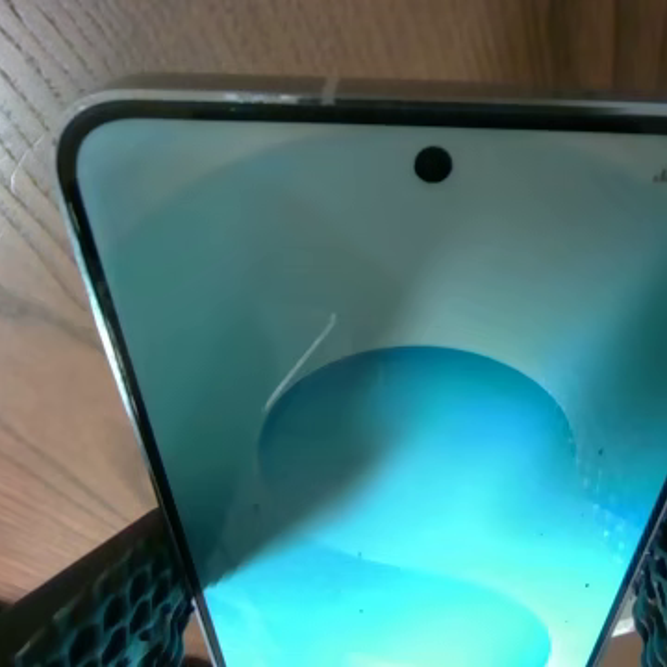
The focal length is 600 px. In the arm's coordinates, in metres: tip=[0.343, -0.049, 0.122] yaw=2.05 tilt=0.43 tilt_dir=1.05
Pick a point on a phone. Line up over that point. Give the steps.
Phone: pixel (427, 276)
Going straight down, the gripper lands at: (398, 547)
Error right in the picture ~ 0.004 m
Error up in the picture ~ 0.050 m
Picture right, in the arm's axes = (cos(yaw), sin(yaw)) = (cos(2.05), sin(2.05)) = (-0.461, 0.887)
Picture up, in the arm's axes = (-sin(yaw), cos(yaw)) = (-0.887, -0.461)
Move = error right * picture right + error up * picture up = 0.004 * (-0.461, 0.887) + 0.050 * (-0.887, -0.461) = (-0.046, -0.020) m
Target = tip + move = (0.343, -0.049) + (-0.046, -0.020) = (0.297, -0.069) m
Length of the move = sqrt((-0.046)**2 + (-0.020)**2) = 0.050 m
Lined up before moving (within 0.02 m)? 0.050 >= 0.02, so no
